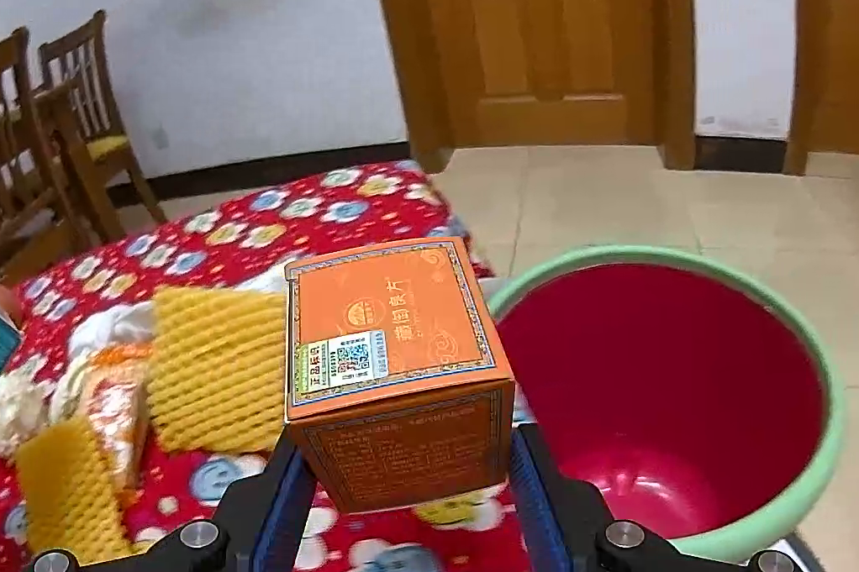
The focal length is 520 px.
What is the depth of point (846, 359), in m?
0.816
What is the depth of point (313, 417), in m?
0.092
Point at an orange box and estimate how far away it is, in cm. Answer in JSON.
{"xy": [398, 380], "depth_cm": 9.4}
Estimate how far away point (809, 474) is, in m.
0.183
